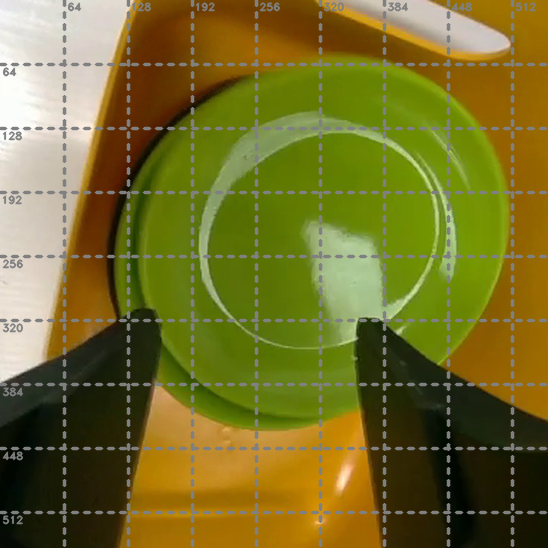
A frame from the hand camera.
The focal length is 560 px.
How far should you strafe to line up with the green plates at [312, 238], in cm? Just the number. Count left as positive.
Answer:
-2.0
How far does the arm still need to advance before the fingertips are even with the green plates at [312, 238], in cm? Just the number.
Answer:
7.4
